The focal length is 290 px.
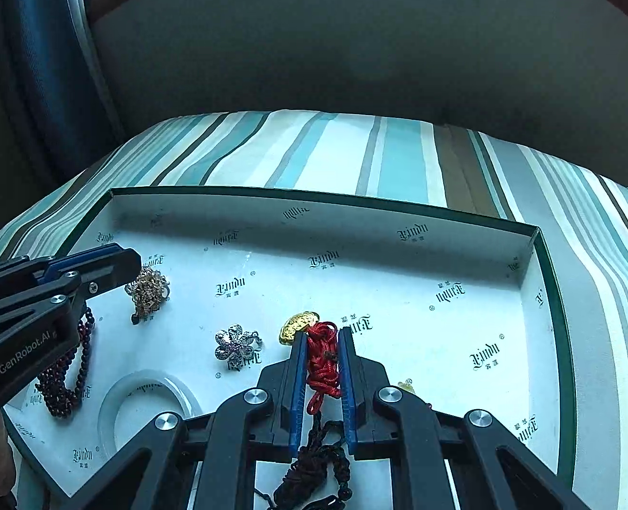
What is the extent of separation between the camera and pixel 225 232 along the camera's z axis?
0.20m

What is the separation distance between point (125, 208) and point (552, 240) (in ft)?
1.22

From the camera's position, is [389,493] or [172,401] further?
[172,401]

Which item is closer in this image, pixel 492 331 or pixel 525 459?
pixel 525 459

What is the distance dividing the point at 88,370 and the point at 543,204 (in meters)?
0.41

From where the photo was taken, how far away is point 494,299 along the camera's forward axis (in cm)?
14.7

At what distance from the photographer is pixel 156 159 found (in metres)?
0.35

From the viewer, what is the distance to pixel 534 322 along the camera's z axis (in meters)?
0.12

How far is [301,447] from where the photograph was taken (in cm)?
10.5

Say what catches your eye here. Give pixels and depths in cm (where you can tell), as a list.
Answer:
- dark pendant (314, 505): 8.4 cm
- clear bangle (147, 406)
- dark red bead bracelet (66, 376)
- shallow white box lid (416, 290): 15.8 cm
- bunched gold chain (147, 290)
- gold ingot pendant (299, 325)

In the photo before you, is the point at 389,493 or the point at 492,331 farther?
the point at 492,331

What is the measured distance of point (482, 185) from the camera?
0.803 ft

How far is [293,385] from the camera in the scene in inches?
3.21

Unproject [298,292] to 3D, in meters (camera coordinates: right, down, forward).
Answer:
(-0.009, 0.021, 0.165)

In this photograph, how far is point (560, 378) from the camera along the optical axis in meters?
0.09

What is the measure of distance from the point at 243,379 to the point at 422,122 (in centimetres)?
35.3

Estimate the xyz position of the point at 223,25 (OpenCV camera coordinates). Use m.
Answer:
(-0.198, -0.499, 0.466)

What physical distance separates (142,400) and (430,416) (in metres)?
0.15
